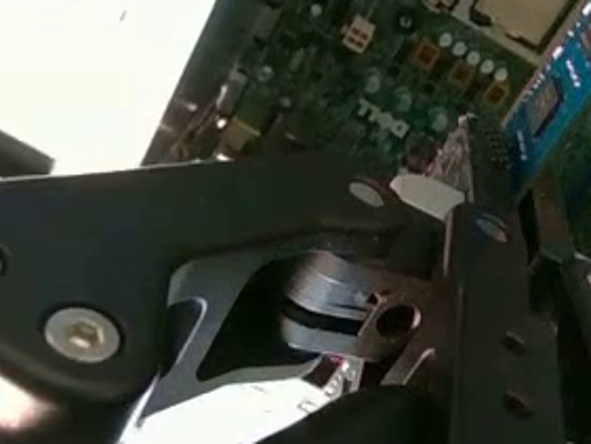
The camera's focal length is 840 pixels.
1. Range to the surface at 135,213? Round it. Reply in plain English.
The surface at 135,213 has a depth from the camera of 10 cm.
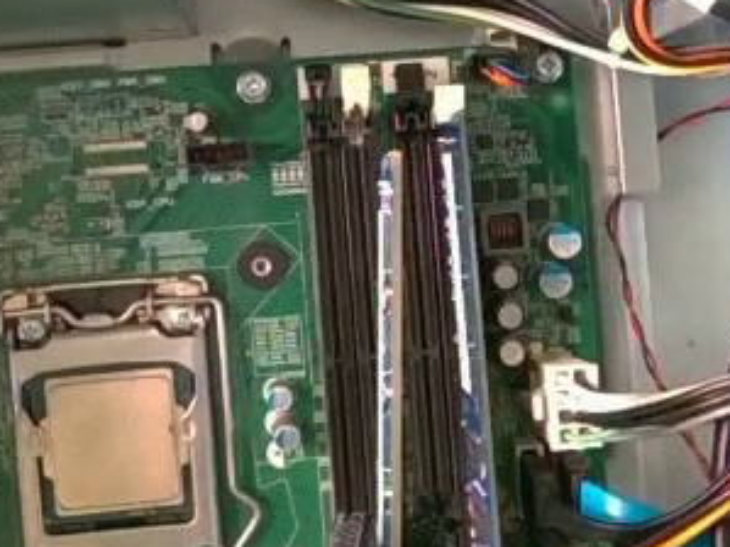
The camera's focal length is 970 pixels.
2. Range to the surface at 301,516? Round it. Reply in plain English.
The surface at 301,516 has a depth from the camera of 24 cm.
